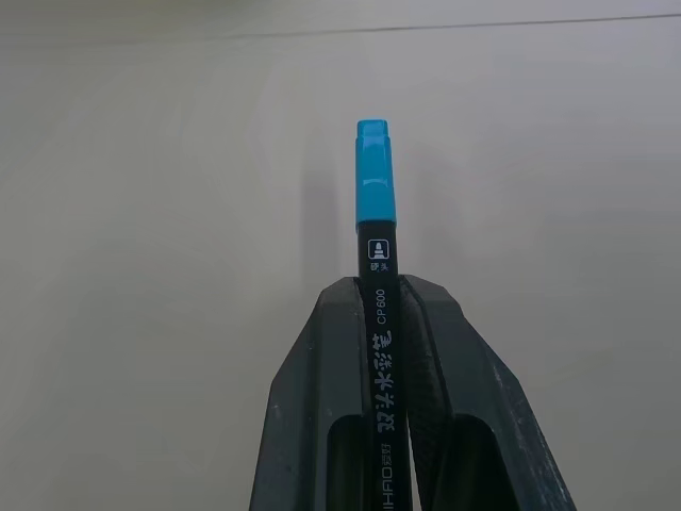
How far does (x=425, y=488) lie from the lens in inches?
2.69

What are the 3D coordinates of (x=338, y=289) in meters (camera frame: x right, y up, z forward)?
(0.000, -0.007, 0.089)

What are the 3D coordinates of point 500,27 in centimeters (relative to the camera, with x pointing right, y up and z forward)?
(7.9, 11.4, 20.5)

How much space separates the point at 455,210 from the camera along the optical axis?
0.149 metres

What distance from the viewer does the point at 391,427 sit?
0.256ft

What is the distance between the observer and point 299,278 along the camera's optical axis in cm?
13.9

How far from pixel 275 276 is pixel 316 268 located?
0.014m

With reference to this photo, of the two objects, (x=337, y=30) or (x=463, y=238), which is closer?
(x=463, y=238)

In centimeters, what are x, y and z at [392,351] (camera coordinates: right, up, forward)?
(1.0, -1.9, 8.3)

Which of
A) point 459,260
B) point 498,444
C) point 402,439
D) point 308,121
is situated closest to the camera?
point 498,444

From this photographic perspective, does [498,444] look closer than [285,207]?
Yes

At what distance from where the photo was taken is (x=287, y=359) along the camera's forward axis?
0.234 feet

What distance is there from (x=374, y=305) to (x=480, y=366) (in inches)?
1.08

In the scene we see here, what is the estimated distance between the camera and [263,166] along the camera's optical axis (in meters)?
0.164

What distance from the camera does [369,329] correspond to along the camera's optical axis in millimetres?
85

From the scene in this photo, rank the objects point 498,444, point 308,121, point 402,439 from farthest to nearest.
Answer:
point 308,121 > point 402,439 > point 498,444

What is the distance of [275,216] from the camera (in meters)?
0.152

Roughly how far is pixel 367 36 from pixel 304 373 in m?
0.188

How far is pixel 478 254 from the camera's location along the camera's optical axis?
5.48 inches

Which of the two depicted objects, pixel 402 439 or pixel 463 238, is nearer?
pixel 402 439

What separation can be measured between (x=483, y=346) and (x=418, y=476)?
0.99 inches

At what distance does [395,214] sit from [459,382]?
0.048 m
